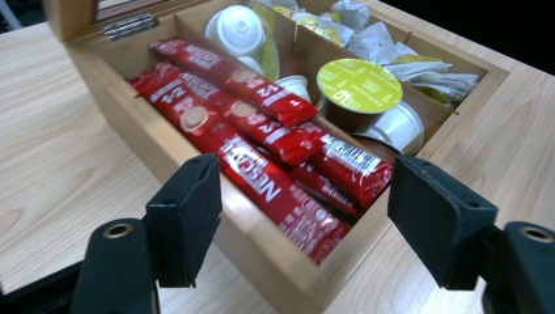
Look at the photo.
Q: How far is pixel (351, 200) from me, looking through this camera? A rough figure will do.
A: Roughly 151 mm from the viewpoint.
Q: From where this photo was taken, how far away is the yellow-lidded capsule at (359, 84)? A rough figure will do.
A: Depth: 174 mm.
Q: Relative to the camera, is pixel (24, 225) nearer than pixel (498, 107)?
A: yes
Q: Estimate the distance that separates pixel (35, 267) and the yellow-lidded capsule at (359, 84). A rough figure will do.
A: 229 mm or so.
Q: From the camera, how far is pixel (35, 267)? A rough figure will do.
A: The camera is 174 mm from pixel (35, 267).
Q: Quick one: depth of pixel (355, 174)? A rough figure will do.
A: Looks like 146 mm.
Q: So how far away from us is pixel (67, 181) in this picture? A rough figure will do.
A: Maybe 211 mm.
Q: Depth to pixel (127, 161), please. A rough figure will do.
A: Roughly 226 mm.
